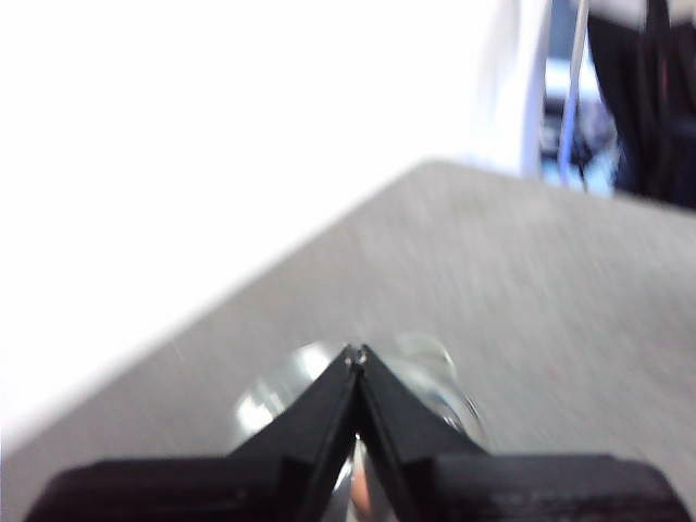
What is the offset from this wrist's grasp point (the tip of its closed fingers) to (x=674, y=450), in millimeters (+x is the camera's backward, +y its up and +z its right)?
(-369, -165, 324)

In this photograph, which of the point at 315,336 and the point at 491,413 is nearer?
the point at 491,413

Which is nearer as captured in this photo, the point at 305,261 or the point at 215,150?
the point at 215,150

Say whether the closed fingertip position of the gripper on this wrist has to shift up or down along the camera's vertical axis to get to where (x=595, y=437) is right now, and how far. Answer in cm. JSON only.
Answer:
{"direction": "down", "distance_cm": 16.0}

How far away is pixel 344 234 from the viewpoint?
0.921 metres

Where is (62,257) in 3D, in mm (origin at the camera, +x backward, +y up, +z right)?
(-612, 5, -362)

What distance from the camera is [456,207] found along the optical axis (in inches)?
37.16

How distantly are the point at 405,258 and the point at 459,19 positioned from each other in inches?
21.54

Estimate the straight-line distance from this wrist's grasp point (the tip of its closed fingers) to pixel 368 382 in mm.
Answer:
26

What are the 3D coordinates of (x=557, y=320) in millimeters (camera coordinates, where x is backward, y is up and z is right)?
(-672, -80, 273)

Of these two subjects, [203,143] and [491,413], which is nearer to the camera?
[491,413]

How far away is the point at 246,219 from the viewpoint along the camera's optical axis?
31.80 inches

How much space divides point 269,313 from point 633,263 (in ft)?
1.840

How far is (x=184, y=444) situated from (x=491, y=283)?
47.8cm

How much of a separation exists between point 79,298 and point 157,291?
10.5 centimetres

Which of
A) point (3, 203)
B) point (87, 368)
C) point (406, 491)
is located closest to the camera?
point (406, 491)

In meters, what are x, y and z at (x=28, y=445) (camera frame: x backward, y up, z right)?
(-0.628, -0.234, -0.416)

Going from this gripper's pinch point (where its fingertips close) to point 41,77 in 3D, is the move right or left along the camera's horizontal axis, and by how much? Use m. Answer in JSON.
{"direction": "left", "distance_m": 0.334}

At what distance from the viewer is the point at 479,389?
0.593 meters

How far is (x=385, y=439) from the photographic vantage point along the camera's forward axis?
0.278 feet

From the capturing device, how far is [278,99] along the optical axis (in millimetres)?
781

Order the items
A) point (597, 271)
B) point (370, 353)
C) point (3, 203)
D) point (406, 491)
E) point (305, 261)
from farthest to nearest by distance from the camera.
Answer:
point (305, 261) > point (597, 271) > point (3, 203) > point (370, 353) > point (406, 491)

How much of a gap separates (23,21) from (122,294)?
0.345 meters

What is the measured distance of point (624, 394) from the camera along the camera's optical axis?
0.565 m

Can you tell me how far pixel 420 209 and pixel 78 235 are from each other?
581mm

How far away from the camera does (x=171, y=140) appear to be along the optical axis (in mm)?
670

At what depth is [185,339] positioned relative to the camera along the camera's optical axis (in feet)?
2.464
